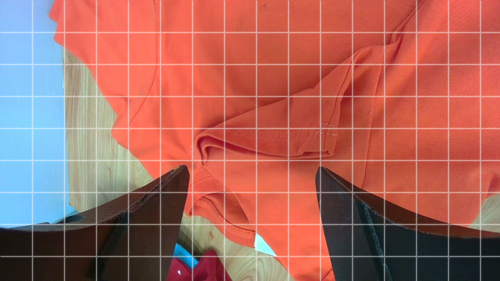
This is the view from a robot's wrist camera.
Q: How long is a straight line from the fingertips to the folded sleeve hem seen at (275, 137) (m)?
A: 0.054
